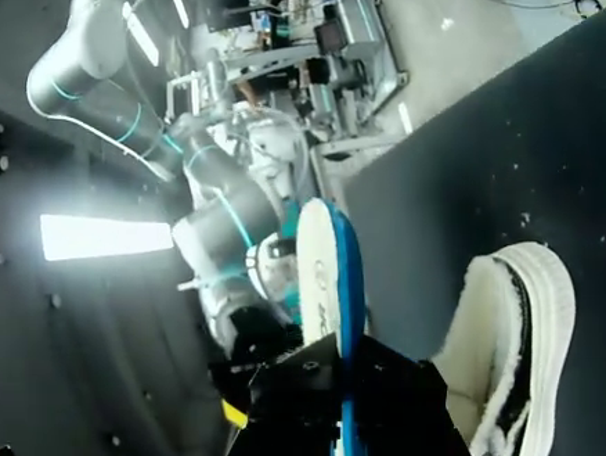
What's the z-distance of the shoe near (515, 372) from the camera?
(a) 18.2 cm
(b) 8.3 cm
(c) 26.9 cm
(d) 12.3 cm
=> d
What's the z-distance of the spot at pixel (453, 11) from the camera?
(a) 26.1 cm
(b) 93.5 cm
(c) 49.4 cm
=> b
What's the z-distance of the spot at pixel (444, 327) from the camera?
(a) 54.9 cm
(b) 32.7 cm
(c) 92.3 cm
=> b
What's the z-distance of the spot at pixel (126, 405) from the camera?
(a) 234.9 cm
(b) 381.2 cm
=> a
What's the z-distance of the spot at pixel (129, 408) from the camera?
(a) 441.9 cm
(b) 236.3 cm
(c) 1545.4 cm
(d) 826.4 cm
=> b
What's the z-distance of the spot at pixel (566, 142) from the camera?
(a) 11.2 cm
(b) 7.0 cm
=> a
